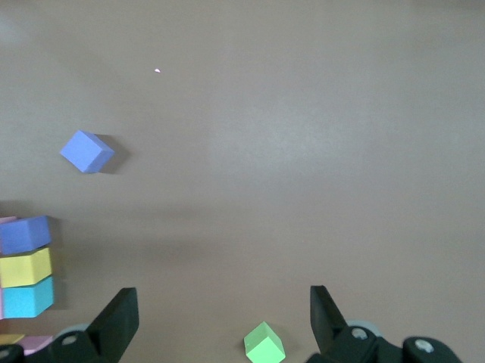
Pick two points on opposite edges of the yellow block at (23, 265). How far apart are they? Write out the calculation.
Actual span: about 6.3 cm
Edge pixels: (21, 253), (28, 284)
Span in the image = sqrt((28 - 21)^2 + (284 - 253)^2) = 32 px
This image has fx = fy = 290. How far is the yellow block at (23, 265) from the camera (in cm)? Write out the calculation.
Depth = focal length * actual span / span in the image = 290 * 6.3 / 32 = 57.1 cm
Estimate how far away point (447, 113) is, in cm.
63.8
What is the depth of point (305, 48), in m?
0.62
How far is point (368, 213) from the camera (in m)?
0.65
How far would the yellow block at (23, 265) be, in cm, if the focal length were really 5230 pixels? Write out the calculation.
Depth = focal length * actual span / span in the image = 5230 * 6.3 / 32 = 1029.7 cm
